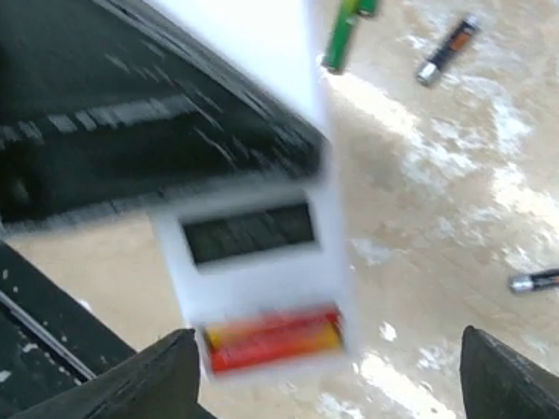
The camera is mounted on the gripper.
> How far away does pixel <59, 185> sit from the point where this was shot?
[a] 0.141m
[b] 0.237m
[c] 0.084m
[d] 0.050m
a
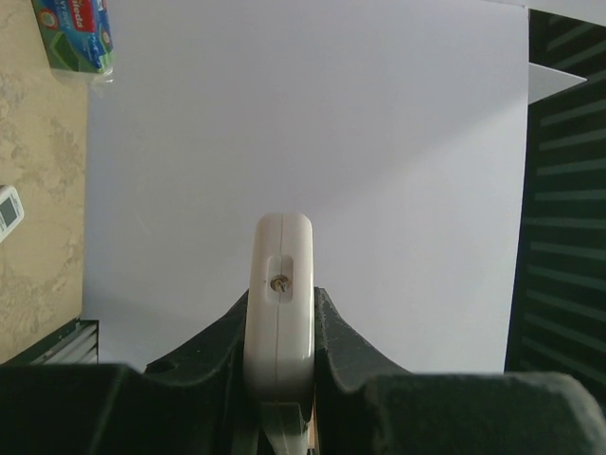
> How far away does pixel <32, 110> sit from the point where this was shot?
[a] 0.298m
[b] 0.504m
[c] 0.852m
b
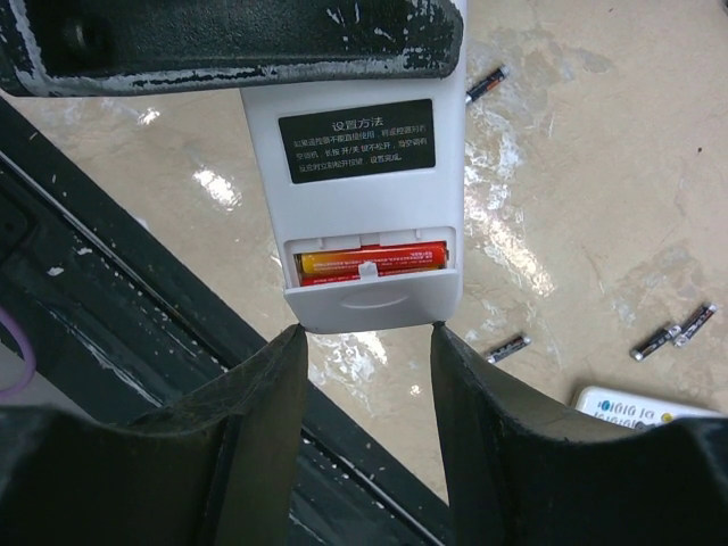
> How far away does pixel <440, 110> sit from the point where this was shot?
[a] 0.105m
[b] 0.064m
a
